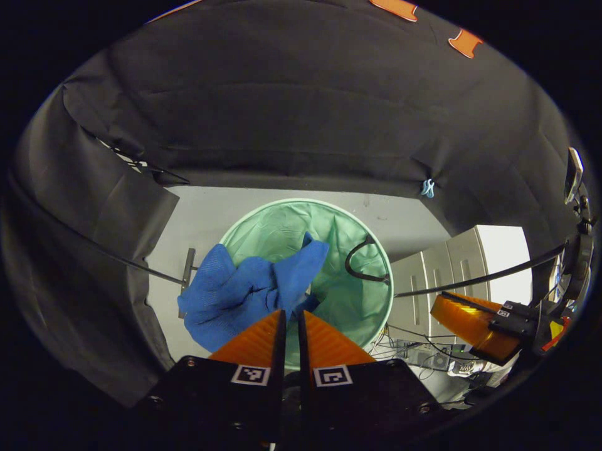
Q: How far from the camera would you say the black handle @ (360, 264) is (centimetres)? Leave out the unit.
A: 44.6
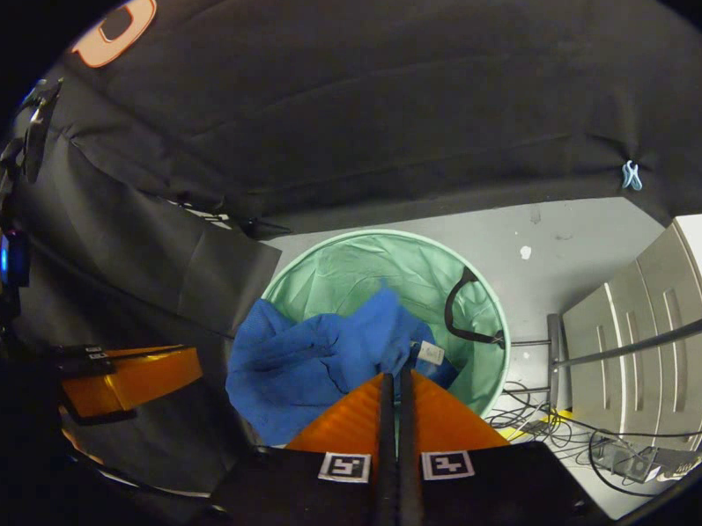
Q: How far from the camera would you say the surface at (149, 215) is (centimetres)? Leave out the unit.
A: 75.5
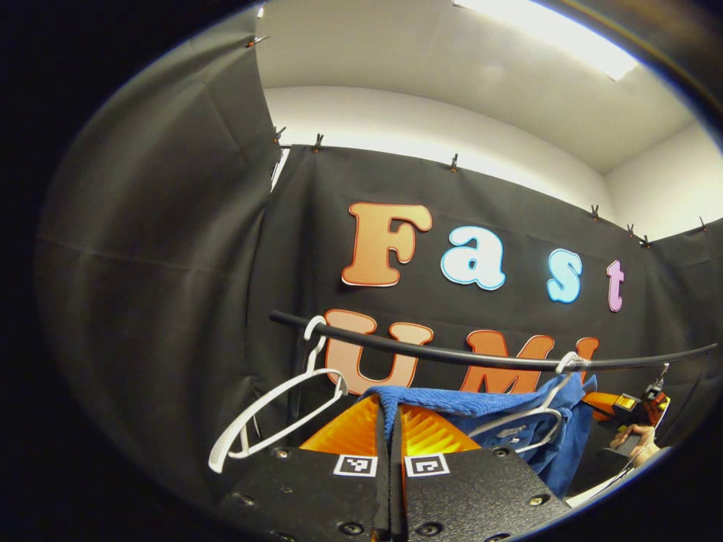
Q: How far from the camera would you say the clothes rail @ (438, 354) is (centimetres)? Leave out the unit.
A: 24.1
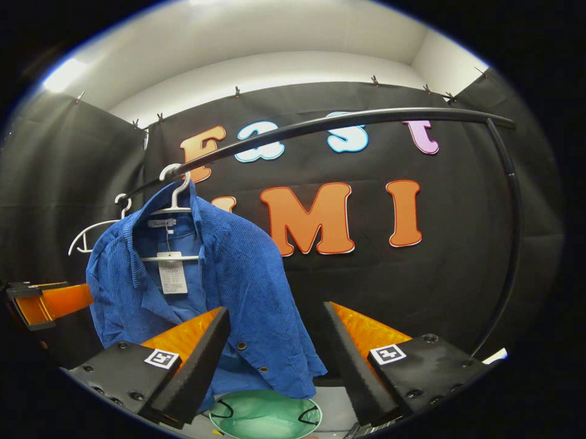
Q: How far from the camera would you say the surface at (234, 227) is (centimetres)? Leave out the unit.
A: 34.8
